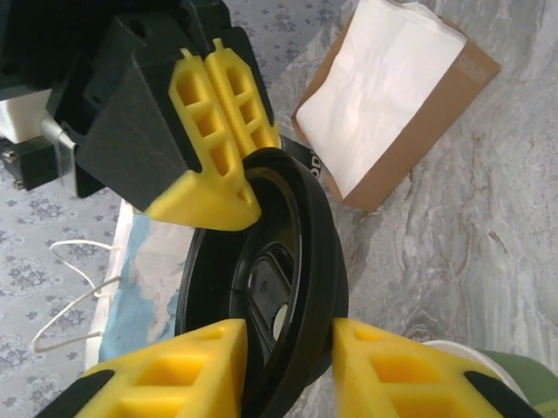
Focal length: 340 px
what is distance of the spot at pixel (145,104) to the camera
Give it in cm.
9.5 centimetres
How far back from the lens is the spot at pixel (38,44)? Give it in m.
0.092 metres
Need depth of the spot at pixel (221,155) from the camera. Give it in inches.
4.6 inches
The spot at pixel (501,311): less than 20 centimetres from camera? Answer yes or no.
no
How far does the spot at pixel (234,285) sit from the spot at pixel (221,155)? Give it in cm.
5.9 centimetres
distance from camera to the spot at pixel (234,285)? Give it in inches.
5.8 inches
